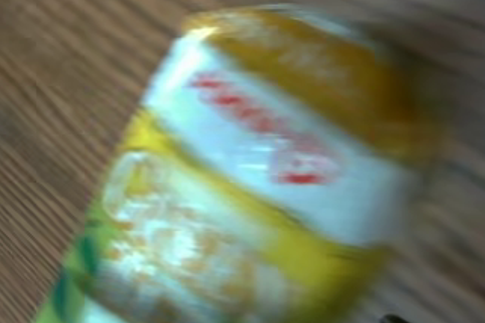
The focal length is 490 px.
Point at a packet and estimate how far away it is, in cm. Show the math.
Location: (230, 254)
Opposite edges: (99, 193), (344, 311)
Apparent size = √((344 - 99)² + (311 - 193)²) = 272 px
Physical size ≈ 5.7 cm
Distance from the camera = focal length × physical size / apparent size = 490 × 5.7 / 272 = 10.3 cm
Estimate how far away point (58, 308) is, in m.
0.114
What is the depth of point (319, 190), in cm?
9.0
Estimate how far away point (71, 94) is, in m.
0.165
